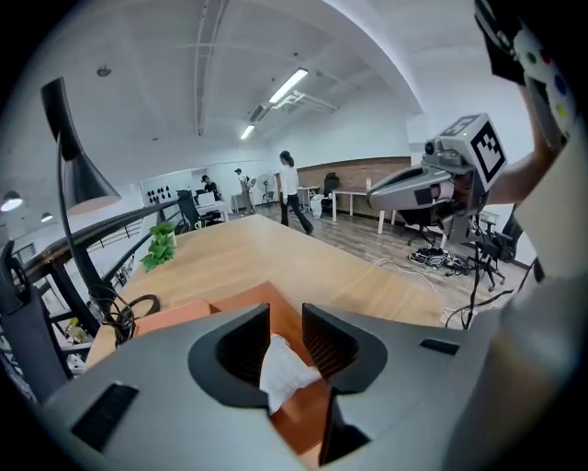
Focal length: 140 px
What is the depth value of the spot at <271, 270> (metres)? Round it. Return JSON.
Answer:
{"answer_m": 0.40}
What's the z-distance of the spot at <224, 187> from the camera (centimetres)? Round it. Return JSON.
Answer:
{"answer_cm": 509}
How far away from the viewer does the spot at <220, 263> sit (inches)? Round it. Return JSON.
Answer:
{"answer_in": 18}
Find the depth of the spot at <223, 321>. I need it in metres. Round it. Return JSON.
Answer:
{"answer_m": 0.07}
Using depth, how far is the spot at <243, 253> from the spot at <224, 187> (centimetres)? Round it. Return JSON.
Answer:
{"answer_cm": 558}
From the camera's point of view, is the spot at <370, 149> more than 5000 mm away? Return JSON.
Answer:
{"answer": false}
